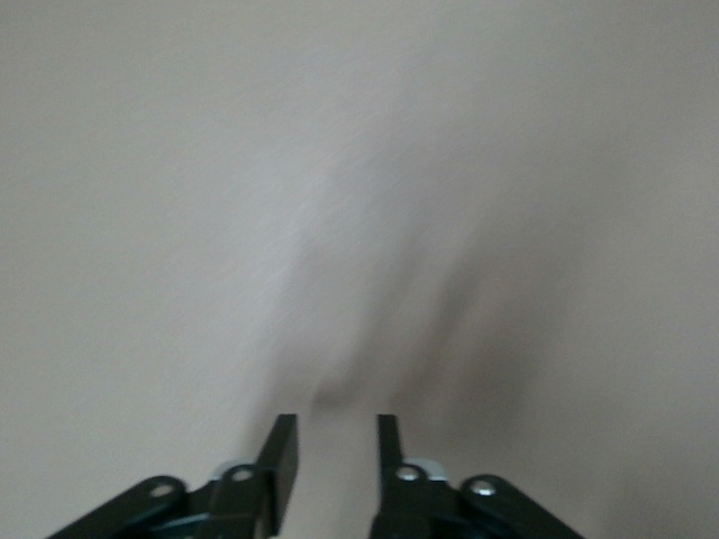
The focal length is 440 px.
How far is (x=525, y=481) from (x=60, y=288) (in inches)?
8.62

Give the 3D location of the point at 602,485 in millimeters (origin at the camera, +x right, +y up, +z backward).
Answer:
(105, -93, -189)

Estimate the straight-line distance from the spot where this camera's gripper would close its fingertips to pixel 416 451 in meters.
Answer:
0.04

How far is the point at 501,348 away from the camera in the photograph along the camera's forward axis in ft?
0.62

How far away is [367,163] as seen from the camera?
7.39 inches

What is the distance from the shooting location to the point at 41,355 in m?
0.19

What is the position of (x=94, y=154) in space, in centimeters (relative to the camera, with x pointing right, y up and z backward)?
(-11.6, 5.2, -18.7)

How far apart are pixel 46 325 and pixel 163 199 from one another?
0.07m

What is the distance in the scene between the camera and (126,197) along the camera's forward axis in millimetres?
187

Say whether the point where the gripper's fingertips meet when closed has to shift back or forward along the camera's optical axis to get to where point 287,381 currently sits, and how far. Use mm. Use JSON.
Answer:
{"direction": "forward", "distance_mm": 24}

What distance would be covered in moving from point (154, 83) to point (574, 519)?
26.4cm

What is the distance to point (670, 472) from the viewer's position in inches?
7.45

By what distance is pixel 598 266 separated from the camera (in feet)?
0.62

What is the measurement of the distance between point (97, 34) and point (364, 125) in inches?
4.80

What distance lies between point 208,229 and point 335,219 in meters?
0.06

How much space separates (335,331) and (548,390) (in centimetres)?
9.6

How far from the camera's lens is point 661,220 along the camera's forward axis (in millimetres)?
189

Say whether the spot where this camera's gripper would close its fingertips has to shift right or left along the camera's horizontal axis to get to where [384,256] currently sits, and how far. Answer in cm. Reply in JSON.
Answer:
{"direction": "right", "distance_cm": 2.0}

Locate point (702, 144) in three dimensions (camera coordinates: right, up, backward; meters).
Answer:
(0.148, 0.057, -0.189)

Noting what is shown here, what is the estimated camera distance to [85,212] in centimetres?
18.7

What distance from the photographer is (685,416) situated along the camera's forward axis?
189 mm

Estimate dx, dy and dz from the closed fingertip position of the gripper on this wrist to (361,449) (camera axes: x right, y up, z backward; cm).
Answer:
(1.0, -1.4, -2.4)
